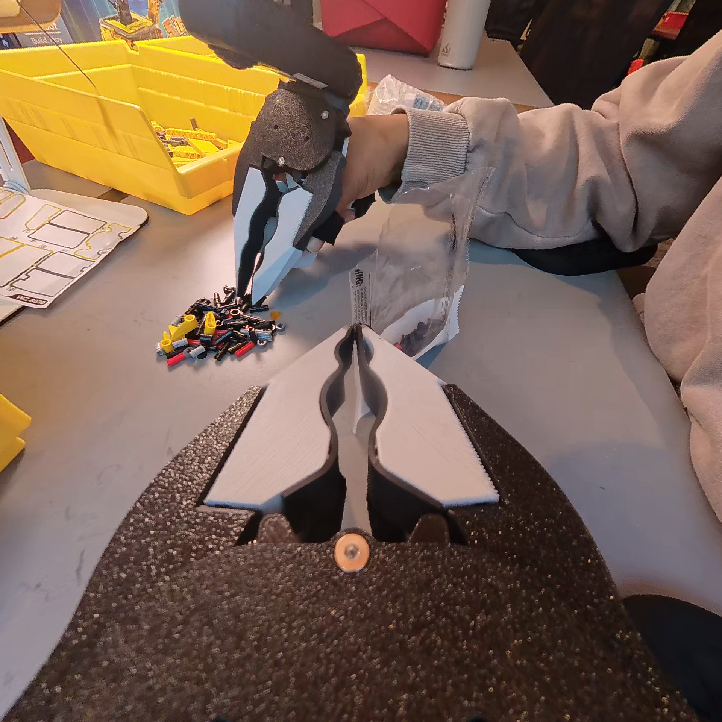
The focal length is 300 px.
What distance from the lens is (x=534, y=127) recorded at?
0.954 ft

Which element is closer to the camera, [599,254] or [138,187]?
[599,254]

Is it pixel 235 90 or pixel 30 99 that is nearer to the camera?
pixel 30 99

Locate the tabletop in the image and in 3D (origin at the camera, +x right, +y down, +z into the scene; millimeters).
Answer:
(117, 410), at (-159, 32, 198)

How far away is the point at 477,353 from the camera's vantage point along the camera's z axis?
0.252m

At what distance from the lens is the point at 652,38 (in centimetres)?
261.9

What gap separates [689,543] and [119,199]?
59.5 cm

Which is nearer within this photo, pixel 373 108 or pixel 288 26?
pixel 288 26

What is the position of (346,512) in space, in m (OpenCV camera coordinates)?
(-0.008, 0.085, 0.171)

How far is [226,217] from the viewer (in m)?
0.357

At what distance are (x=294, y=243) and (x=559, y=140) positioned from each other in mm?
270

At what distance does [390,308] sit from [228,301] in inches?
6.96

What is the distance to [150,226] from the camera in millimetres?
333

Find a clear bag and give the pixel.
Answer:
(420, 254)

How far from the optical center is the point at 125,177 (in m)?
0.347

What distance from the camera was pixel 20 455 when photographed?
176 millimetres

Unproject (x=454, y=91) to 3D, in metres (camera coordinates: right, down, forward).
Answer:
(0.187, -0.543, 0.610)

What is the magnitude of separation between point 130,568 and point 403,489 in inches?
2.08

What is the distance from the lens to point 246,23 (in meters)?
0.147
